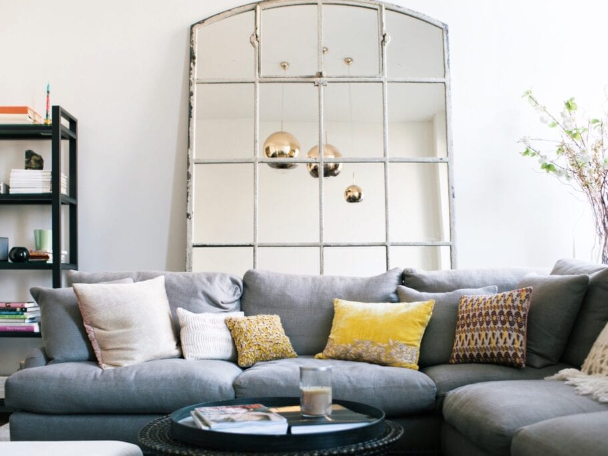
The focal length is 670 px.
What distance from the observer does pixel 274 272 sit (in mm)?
3528

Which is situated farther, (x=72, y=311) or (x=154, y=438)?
(x=72, y=311)

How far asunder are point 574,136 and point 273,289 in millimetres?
2053

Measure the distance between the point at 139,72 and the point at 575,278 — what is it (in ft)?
9.66

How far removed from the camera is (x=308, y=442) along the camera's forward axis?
5.64ft

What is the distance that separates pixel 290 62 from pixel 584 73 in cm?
190

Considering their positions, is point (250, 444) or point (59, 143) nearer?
point (250, 444)

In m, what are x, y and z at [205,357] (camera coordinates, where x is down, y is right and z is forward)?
(0.60, -0.46, 3.13)

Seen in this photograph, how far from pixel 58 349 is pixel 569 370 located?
2.20 meters

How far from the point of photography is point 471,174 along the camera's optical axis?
4.30 m

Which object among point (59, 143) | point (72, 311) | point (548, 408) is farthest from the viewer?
point (59, 143)

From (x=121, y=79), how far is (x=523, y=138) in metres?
2.59

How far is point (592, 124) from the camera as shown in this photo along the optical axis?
13.5ft

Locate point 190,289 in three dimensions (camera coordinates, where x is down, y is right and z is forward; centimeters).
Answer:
(31, -57, 339)

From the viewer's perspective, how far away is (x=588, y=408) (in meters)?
2.07

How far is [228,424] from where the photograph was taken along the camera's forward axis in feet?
6.08

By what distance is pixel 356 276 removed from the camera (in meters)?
3.87

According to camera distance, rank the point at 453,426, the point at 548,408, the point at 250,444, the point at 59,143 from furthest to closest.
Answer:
the point at 59,143
the point at 453,426
the point at 548,408
the point at 250,444

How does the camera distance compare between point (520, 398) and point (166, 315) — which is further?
point (166, 315)

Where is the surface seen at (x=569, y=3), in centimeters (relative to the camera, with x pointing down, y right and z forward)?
(-147, 173, 439)

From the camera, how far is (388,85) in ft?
14.1

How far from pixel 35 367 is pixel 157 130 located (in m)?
1.87

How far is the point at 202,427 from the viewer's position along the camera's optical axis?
6.05 ft
